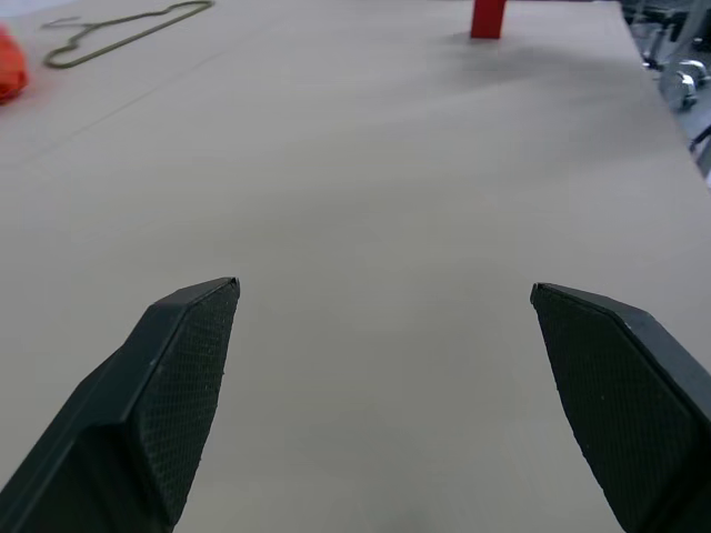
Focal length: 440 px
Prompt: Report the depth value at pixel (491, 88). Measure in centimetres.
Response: approx. 36 centimetres

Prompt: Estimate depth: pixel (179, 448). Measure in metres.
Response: approx. 0.07 metres

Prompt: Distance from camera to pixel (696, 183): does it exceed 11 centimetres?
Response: yes

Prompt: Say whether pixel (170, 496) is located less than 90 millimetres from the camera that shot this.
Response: yes

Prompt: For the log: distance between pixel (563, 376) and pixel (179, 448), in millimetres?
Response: approx. 73 millimetres

